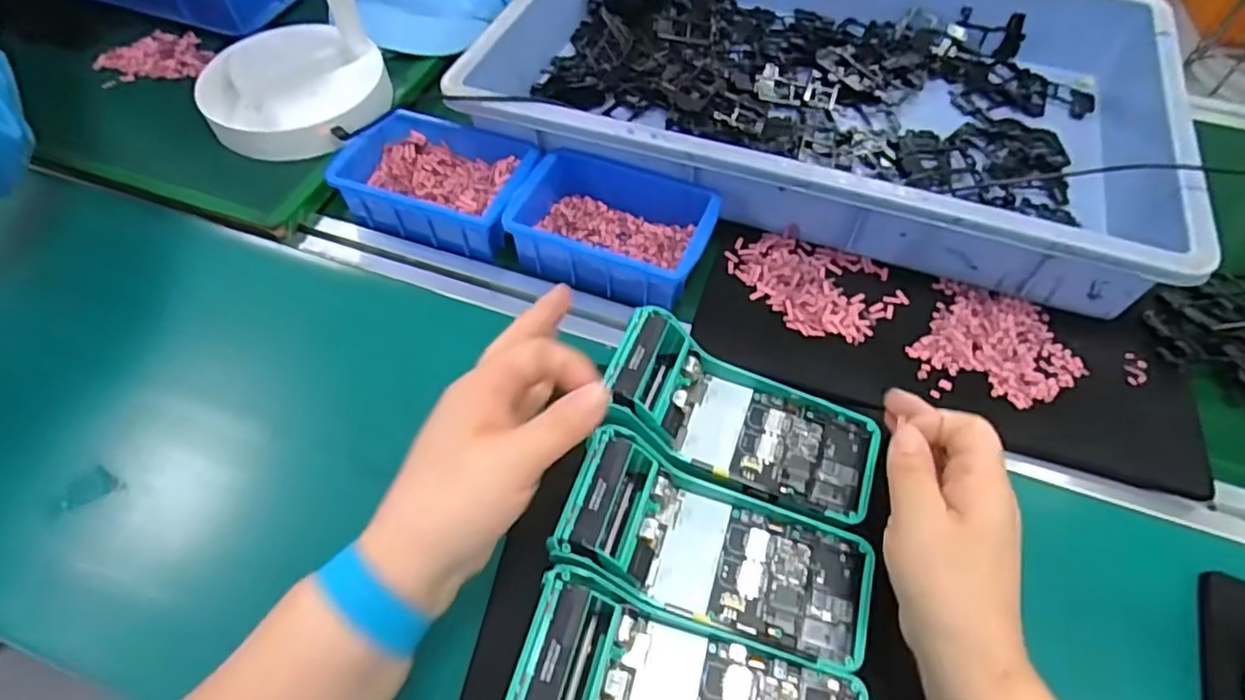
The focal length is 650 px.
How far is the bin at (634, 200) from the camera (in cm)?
50.3
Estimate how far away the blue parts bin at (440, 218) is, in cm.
53.2
